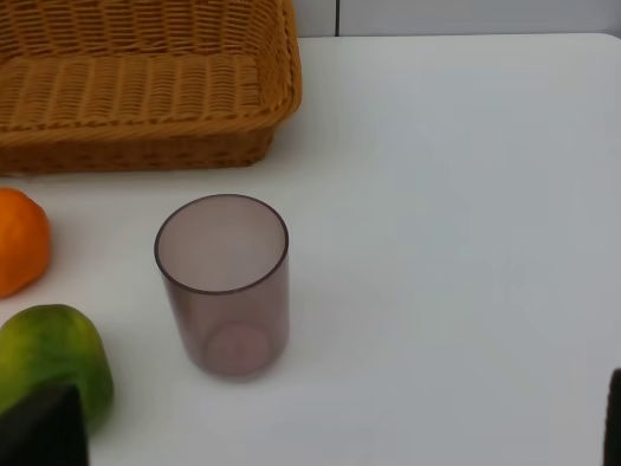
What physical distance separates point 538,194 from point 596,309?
0.110 metres

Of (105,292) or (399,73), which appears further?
(399,73)

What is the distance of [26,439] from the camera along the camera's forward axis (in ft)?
0.324

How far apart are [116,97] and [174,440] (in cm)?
33.6

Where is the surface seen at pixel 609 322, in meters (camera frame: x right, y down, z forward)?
(0.190, 0.057, 0.455)

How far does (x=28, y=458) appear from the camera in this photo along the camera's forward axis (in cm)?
10.0

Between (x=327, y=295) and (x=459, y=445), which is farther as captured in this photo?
(x=327, y=295)

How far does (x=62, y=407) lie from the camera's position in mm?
110

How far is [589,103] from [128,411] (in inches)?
17.98

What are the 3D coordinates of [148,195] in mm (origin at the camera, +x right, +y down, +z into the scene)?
(-122, -28, 538)

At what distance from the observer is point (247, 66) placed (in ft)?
2.134

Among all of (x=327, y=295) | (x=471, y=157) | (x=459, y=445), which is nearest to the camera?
(x=459, y=445)

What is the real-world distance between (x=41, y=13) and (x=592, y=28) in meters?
0.513

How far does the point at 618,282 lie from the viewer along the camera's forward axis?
479mm

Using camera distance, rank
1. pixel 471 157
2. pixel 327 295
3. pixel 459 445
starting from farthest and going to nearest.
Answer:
pixel 471 157 > pixel 327 295 > pixel 459 445

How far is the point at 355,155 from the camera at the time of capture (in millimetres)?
574

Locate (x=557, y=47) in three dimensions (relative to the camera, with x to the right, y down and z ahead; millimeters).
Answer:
(236, -177, 682)

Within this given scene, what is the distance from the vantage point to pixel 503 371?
430mm

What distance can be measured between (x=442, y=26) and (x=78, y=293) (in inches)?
16.86

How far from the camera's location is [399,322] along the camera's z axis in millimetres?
456

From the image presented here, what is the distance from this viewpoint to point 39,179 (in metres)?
0.550

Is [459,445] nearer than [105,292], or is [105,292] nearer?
[459,445]

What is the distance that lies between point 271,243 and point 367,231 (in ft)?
0.465
